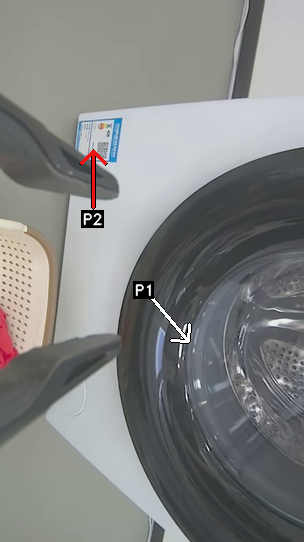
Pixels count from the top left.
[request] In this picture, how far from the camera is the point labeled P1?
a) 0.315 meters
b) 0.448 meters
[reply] b
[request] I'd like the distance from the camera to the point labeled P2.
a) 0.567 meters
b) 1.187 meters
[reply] a
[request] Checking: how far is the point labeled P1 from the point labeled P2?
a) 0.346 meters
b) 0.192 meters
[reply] a
